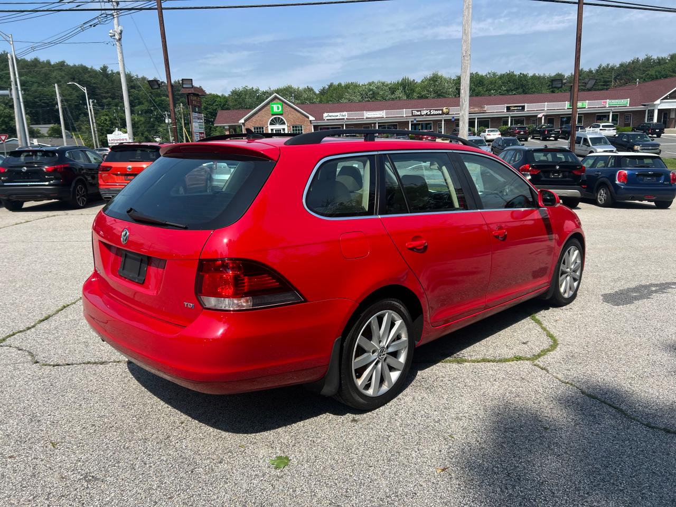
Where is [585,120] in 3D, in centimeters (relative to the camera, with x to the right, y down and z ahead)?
(3207, -1728, 6850)

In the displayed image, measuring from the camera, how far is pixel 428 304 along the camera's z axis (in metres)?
3.75

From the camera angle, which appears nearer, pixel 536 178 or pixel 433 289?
pixel 433 289

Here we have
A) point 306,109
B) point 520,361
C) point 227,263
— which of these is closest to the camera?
point 227,263

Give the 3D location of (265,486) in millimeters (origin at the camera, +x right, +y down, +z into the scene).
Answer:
(-371, 1201, 2723)

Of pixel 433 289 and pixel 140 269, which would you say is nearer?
pixel 140 269

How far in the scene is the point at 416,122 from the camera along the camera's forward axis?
66125mm

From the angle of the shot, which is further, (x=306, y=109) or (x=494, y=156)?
(x=306, y=109)

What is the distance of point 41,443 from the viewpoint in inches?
122

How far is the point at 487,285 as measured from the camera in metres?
4.28

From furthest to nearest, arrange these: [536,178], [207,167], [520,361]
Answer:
[536,178]
[520,361]
[207,167]

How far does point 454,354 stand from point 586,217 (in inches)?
376

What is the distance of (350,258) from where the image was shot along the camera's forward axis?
312 cm

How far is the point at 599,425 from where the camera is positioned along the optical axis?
10.8 feet

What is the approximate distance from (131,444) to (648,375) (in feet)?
12.1

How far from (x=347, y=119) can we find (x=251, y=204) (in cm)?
6354

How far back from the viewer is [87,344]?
460 centimetres

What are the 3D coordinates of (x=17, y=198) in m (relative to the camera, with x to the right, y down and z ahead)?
(-8.05, -1.37, 13.28)

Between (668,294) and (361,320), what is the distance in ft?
15.2

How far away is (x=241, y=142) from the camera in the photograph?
3.32m

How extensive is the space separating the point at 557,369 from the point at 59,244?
815 centimetres

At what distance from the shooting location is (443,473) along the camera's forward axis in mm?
2828

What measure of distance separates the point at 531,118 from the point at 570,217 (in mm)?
70160
